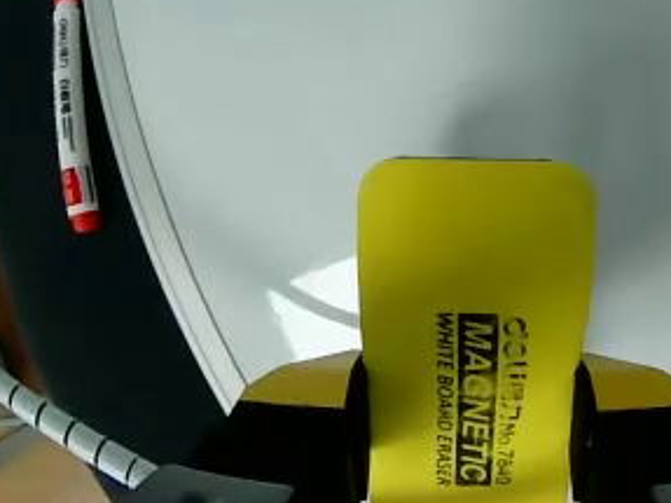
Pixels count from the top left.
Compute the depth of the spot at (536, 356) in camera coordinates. I'd say 9.1 centimetres.
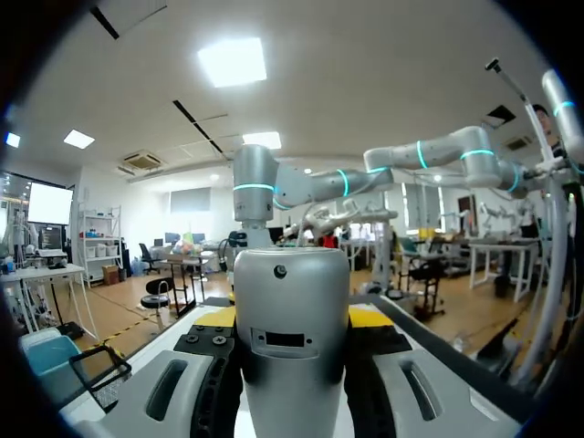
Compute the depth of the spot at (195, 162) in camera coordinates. I'd say 369.9 centimetres.
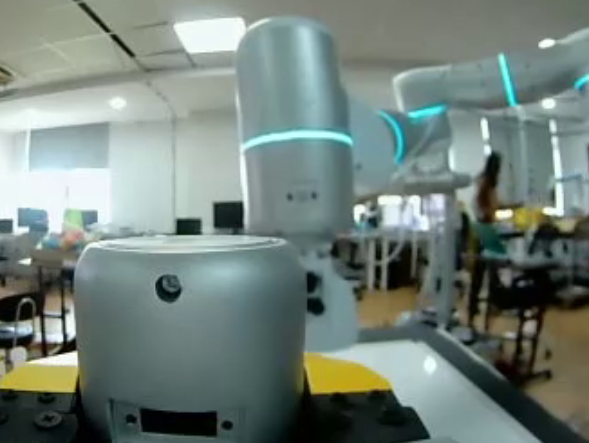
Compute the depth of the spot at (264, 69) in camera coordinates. I'd say 29.6 centimetres.
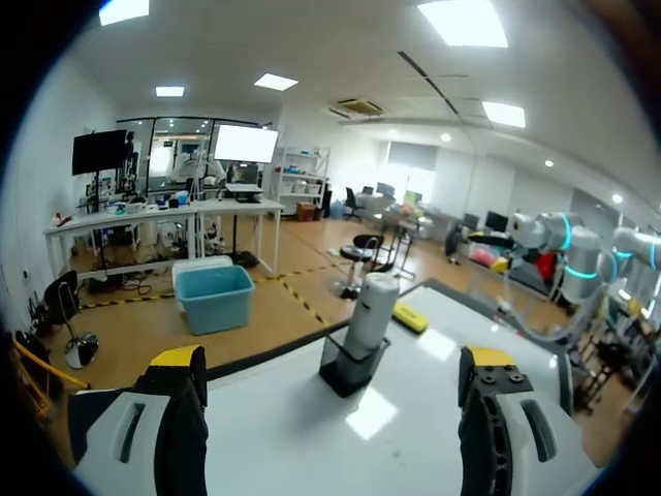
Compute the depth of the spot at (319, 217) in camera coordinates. I'd say 481.1 centimetres.
